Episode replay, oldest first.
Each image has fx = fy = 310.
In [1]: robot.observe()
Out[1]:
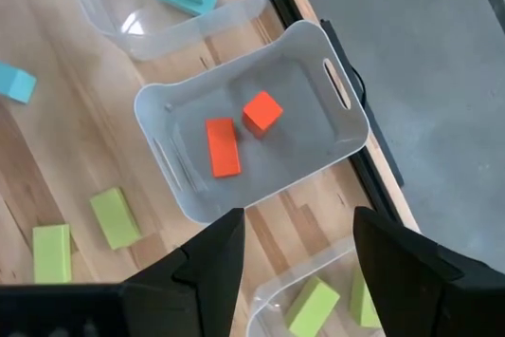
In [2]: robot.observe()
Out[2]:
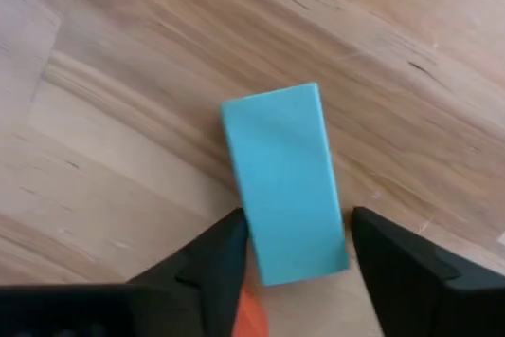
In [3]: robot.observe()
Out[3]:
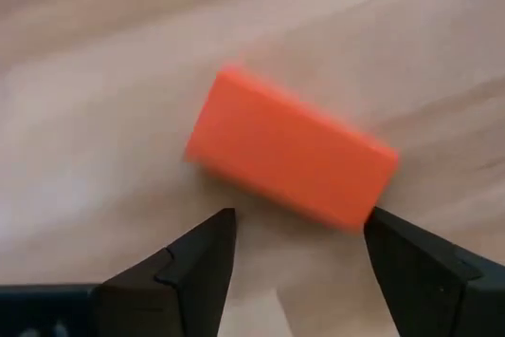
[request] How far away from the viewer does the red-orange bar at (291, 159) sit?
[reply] 9.0 centimetres
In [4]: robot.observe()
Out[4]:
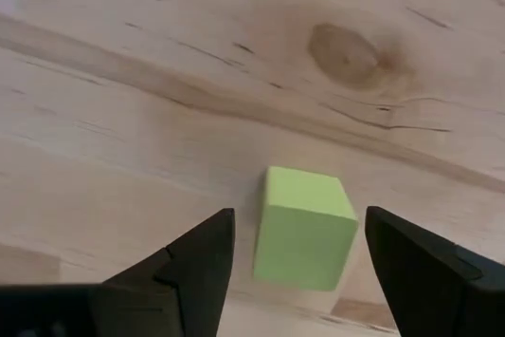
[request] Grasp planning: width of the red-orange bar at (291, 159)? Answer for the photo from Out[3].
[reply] 2.9 centimetres
